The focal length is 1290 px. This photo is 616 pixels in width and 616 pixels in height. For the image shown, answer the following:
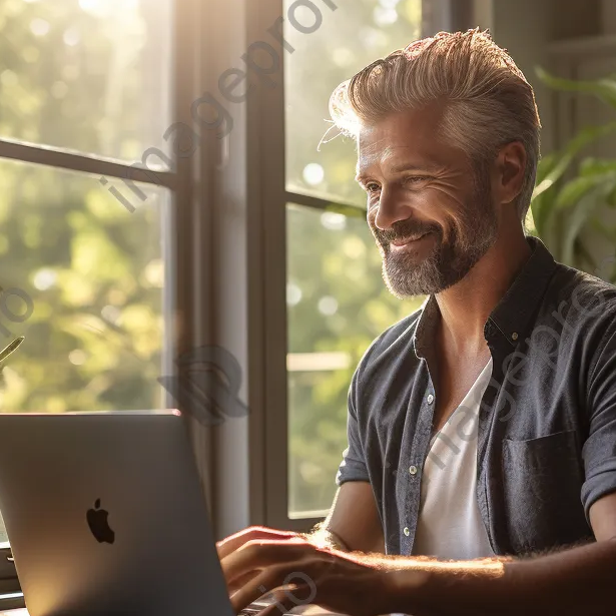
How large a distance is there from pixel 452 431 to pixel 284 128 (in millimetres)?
1046

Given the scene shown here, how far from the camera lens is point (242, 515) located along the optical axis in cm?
251

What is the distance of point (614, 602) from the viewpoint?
53.6 inches

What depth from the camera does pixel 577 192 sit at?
3187 millimetres

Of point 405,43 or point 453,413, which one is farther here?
point 405,43

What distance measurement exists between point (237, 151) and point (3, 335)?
673 mm

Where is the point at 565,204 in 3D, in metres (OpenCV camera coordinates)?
(0.65, -0.26, 3.26)

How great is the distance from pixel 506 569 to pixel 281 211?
1.38 meters

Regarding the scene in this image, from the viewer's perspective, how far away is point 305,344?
9.23 feet

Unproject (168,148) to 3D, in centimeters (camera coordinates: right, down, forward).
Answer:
(-27, -31, 250)

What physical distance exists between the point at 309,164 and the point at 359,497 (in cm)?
107

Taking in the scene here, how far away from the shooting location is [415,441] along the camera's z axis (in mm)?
1824

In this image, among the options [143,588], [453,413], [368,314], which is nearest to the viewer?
[143,588]

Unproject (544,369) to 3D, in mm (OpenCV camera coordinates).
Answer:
(306, 79, 1669)

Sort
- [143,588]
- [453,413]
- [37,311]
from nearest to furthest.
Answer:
[143,588], [453,413], [37,311]

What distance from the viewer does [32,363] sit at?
7.25ft

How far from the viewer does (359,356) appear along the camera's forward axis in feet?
9.98

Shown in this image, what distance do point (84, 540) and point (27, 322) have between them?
899mm

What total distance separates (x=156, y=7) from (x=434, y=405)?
43.6 inches

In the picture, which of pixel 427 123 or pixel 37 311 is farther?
pixel 37 311

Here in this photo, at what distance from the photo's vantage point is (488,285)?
1.86 metres

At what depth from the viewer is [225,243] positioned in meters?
2.55

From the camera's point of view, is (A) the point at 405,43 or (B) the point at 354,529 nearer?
(B) the point at 354,529
